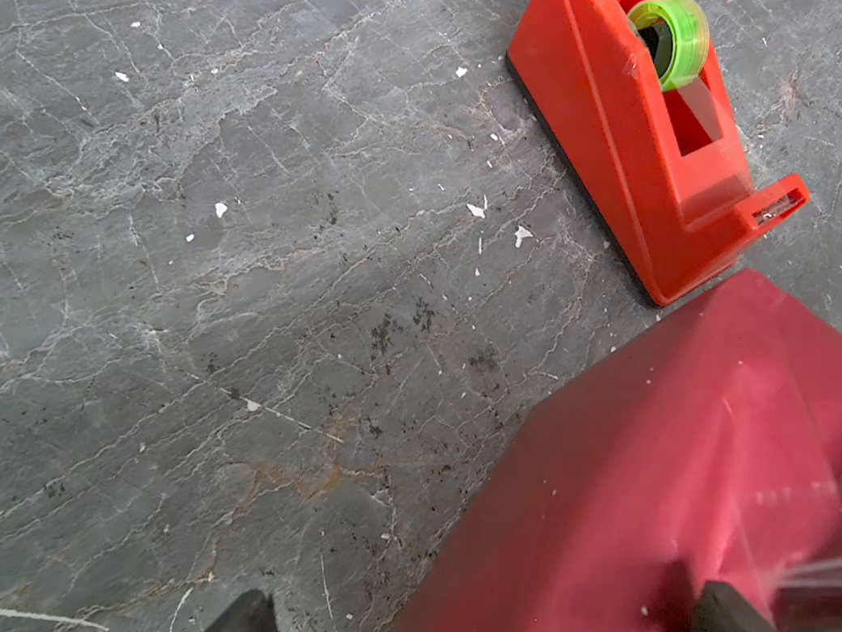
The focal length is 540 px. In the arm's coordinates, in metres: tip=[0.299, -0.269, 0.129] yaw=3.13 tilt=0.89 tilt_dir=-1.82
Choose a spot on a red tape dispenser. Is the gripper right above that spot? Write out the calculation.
Red tape dispenser: pixel (611, 56)
Going straight down, the gripper lands at: (474, 626)
Error right in the image ≈ 0.076 m
Error up in the image ≈ 0.198 m
Image right, in the arm's axes = (cos(yaw), sin(yaw)) = (cos(3.13), sin(3.13)) = (-1.000, 0.012)
Image up, in the arm's axes = (-sin(yaw), cos(yaw)) = (-0.012, -1.000)
Move = error right · image right + error up · image up = 0.076 · (-1.000, 0.012) + 0.198 · (-0.012, -1.000) = (-0.078, -0.197) m
New position = tip + move = (0.299, -0.269) + (-0.078, -0.197) = (0.221, -0.466) m
Distance to move = √((-0.078)² + (-0.197)²) = 0.212 m
Lined up (within 0.02 m)? 0.212 ≥ 0.02, so no
